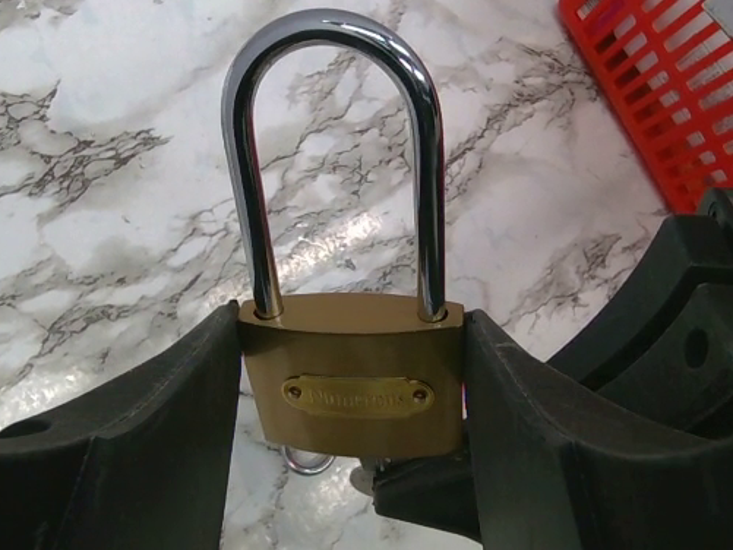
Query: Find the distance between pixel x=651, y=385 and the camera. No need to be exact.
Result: 5 inches.
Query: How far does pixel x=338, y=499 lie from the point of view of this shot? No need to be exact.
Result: 12 inches.
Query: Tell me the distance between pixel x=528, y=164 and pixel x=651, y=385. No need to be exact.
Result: 11 inches.
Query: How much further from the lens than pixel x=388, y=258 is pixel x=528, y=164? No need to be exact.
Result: 2 inches.
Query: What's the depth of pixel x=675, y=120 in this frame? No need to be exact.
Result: 15 inches.
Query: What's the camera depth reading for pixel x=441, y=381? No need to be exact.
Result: 6 inches.
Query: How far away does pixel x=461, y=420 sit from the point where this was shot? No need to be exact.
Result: 6 inches.
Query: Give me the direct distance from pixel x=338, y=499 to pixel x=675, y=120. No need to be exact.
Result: 13 inches.
